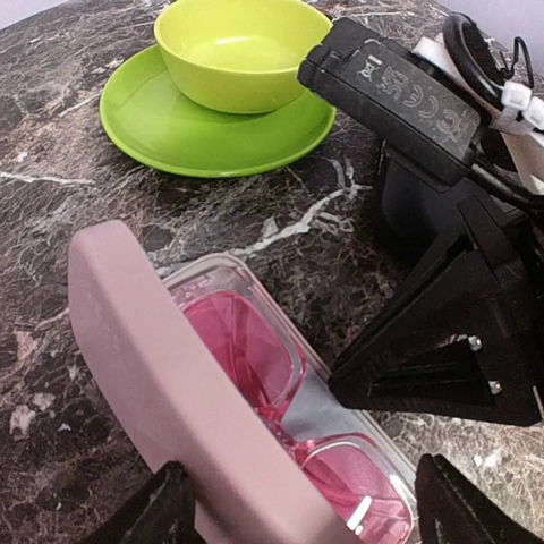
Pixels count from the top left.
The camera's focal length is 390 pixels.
The forward offset of the green plate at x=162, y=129 from the gripper's fingertips along the tool axis is 17 cm.
Taken left-right from the claw, the pink case at x=179, y=408 is located 3 cm to the left.
Along the camera's viewing axis, the green bowl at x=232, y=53 is 24 cm out.
To reach the green plate, the hand has to go left.
For the fingers to line up with the green bowl, the hand should shift 5 cm to the left.
The gripper, to aim squarely at the green bowl, must move in the image up.
In end-effector coordinates, the vertical delta from the gripper's pointing axis to the pink case at x=179, y=408 is 3 cm up.
